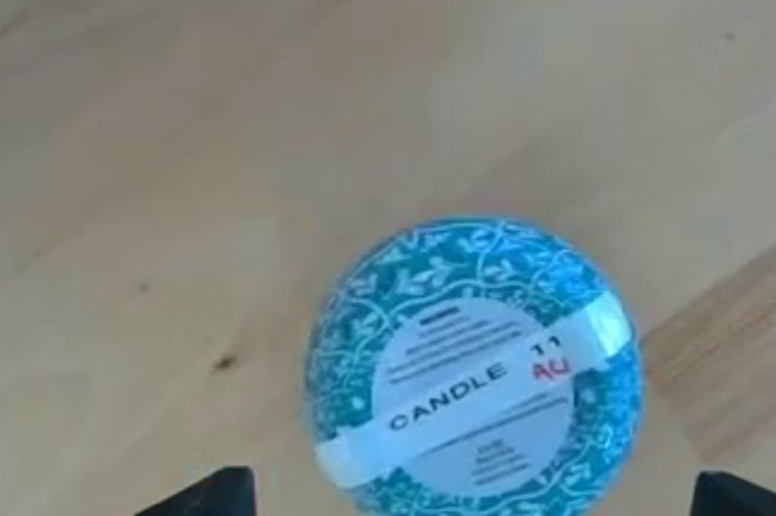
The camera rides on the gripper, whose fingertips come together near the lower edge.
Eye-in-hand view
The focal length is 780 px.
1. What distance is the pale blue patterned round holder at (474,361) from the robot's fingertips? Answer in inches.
1.0 inches
